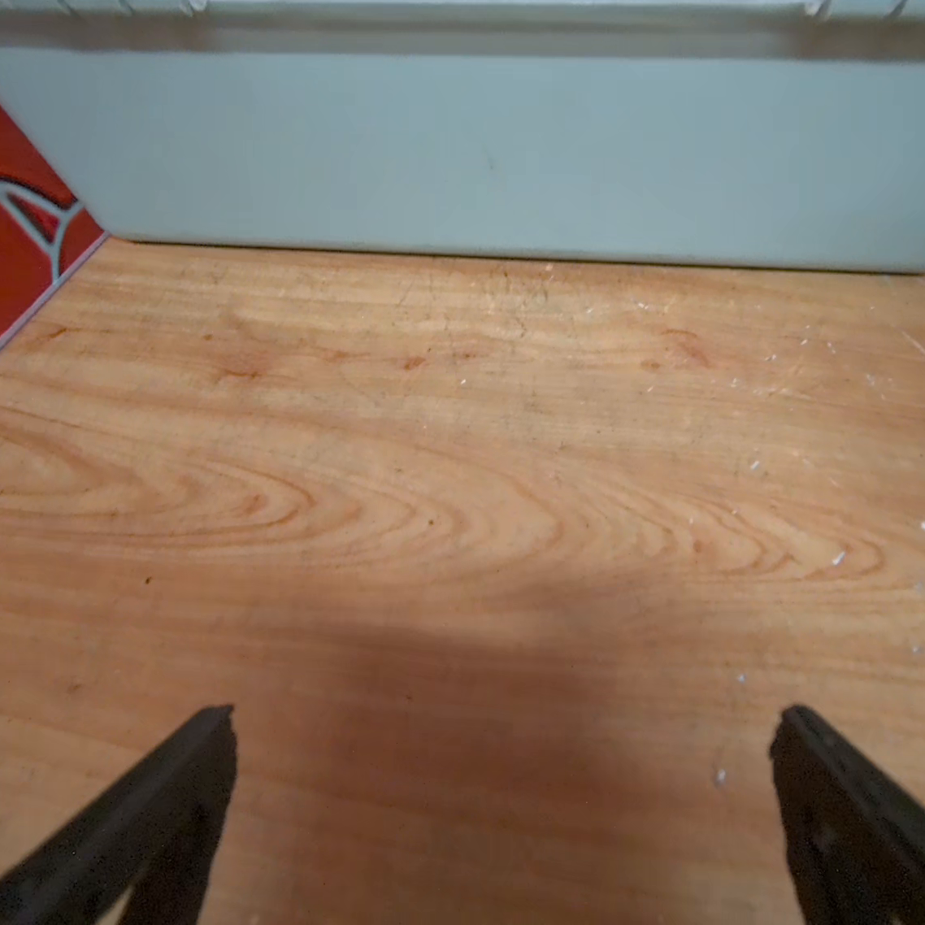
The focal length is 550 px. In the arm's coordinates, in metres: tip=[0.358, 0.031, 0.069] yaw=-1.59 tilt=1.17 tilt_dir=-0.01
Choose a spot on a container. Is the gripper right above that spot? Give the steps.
Container: at (711, 106)
Going straight down, the gripper lands at: (500, 787)
Gap right in the picture ~ 0.075 m
Gap up in the picture ~ 0.174 m
Picture right, in the arm's axes = (cos(yaw), sin(yaw)) = (cos(-1.59), sin(-1.59)) = (-0.019, -1.000)
Picture up, in the arm's axes = (-sin(yaw), cos(yaw)) = (1.000, -0.019)
Move = gap right * picture right + gap up * picture up = 0.075 * (-0.019, -1.000) + 0.174 * (1.000, -0.019) = (0.173, -0.078) m
Goal = tip + move = (0.358, 0.031) + (0.173, -0.078) = (0.531, -0.047) m
Length of the move = sqrt(0.173**2 + (-0.078)**2) = 0.190 m
Lined up (within 0.02 m)? 0.190 >= 0.02, so no
